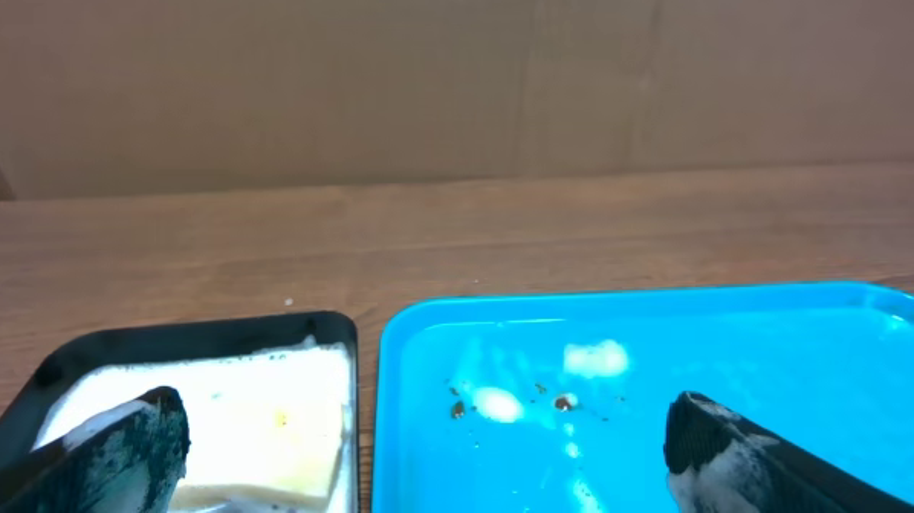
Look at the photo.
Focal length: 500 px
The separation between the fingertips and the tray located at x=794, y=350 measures 359 mm.
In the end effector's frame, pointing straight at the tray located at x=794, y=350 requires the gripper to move down.
